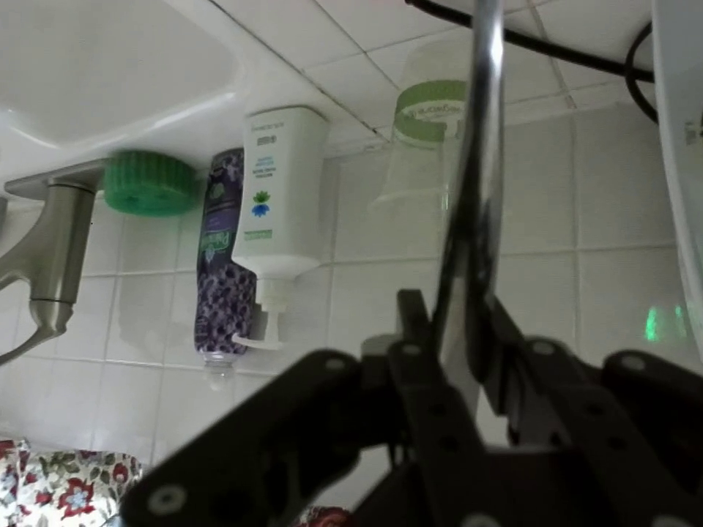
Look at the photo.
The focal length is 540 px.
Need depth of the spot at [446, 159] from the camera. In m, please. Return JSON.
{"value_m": 0.356}
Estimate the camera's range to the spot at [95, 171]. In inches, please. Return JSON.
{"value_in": 24.4}
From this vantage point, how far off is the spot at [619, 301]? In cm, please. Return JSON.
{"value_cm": 39.2}
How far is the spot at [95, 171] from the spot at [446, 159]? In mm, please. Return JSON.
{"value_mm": 447}
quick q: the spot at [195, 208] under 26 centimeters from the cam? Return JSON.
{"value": false}
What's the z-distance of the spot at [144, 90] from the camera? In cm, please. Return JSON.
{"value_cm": 49.4}
